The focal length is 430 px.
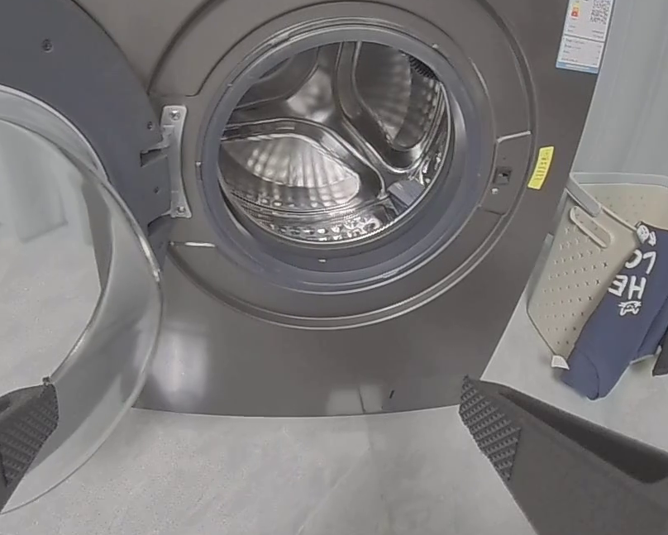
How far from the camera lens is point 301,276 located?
1.773 feet

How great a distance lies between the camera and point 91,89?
26.8 centimetres

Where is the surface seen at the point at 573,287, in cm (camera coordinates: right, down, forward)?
(49.0, 5.5, 85.8)

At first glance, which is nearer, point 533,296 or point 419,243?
point 419,243

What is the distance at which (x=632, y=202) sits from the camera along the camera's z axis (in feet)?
3.109

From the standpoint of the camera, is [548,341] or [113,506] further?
[548,341]

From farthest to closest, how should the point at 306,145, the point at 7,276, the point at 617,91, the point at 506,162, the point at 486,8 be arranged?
1. the point at 617,91
2. the point at 7,276
3. the point at 306,145
4. the point at 506,162
5. the point at 486,8

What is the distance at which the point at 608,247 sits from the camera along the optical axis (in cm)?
75.1

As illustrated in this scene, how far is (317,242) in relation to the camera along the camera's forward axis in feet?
1.939

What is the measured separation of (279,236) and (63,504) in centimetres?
51.2

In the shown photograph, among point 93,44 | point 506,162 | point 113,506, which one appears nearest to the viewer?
point 93,44

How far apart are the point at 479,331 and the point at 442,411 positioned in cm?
21.1

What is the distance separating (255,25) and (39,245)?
95.5 cm

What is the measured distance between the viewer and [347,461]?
696mm

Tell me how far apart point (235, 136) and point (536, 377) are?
767mm

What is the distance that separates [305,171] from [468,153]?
1.176ft

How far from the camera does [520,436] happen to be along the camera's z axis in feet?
0.295

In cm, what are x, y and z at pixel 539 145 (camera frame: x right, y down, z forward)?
(24.7, -13.3, 48.2)

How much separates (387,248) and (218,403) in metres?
0.366

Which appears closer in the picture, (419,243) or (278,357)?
(419,243)

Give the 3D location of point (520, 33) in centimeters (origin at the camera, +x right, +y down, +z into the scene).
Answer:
(20.3, -23.0, 39.4)

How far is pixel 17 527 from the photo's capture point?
19.01 inches

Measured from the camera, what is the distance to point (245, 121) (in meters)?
0.674
